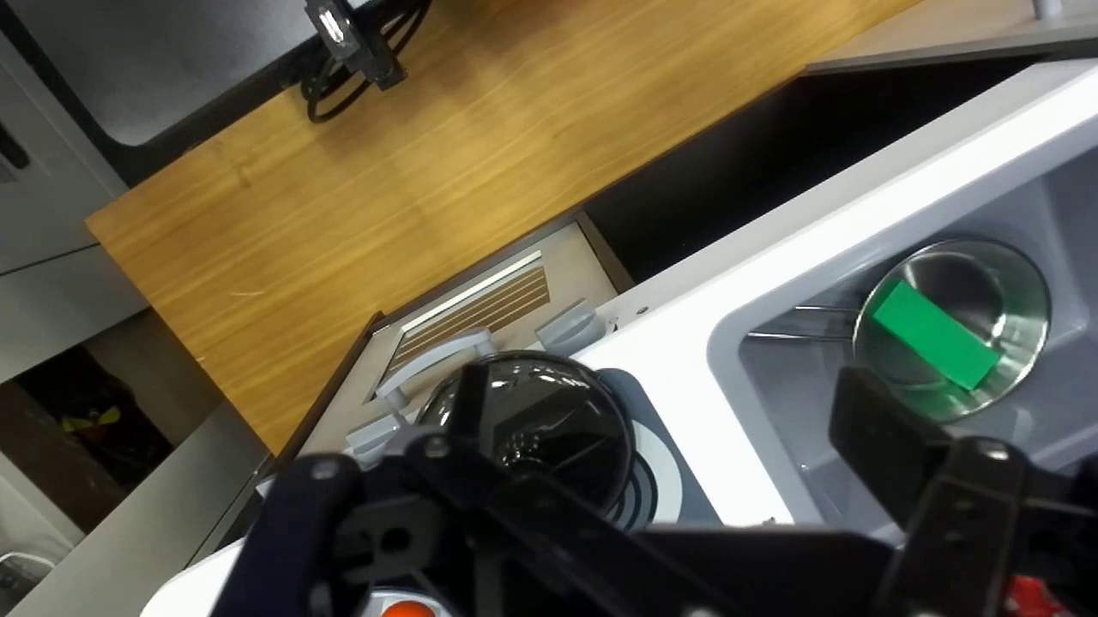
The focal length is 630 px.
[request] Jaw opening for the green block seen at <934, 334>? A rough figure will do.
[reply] 0.03 m
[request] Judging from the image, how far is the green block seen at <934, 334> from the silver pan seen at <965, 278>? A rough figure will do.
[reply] 0.04 m
